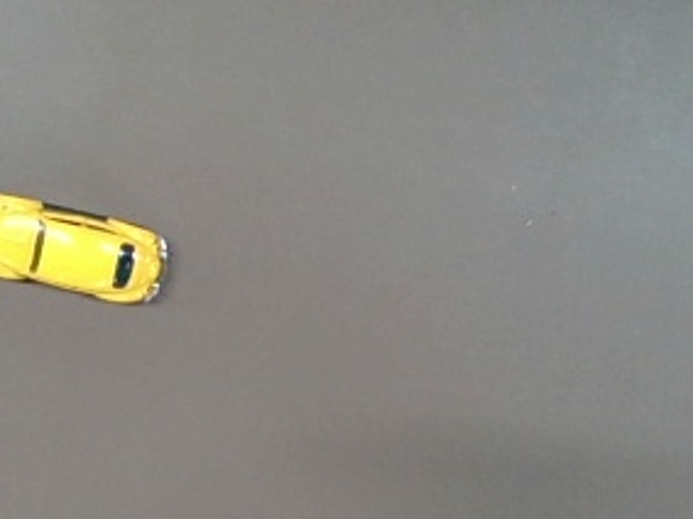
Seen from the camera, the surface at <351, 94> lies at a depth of 57.5cm.
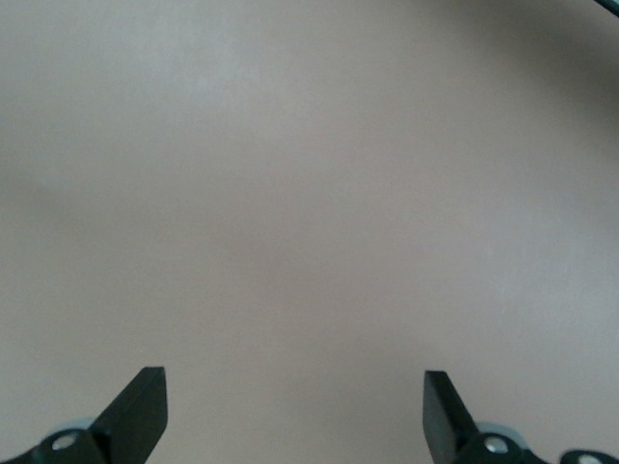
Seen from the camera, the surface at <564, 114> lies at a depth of 49.6cm.
